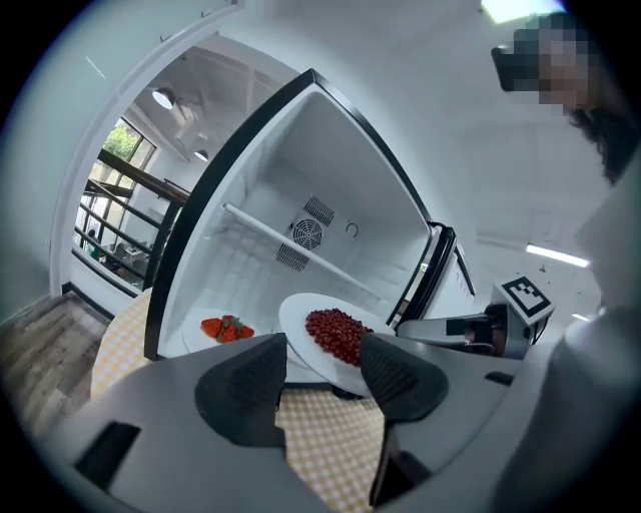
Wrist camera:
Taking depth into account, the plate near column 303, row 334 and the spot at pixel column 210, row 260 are 27.2cm apart.
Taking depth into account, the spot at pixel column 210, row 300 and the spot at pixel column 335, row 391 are 37.6cm apart.
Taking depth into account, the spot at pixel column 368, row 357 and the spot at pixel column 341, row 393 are 33.9cm apart.
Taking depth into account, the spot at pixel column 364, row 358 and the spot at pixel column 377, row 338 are 2.2cm apart.
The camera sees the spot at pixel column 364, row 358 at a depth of 9.1cm.
